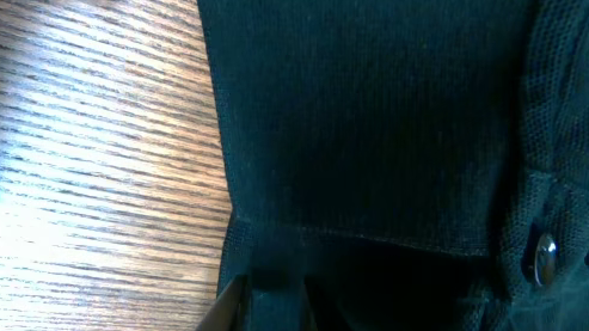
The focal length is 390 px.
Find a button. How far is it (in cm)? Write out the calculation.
Pixel: (545, 258)
Edges: (543, 286), (547, 234)
Apparent size = sqrt((547 - 543)**2 + (286 - 234)**2) = 52 px
Physical size ~ 1.1 cm
Depth = focal length * physical size / apparent size = 390 * 1.1 / 52 = 8.3 cm
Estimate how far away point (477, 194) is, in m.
0.074
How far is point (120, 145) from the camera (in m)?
0.088
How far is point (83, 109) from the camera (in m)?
0.084
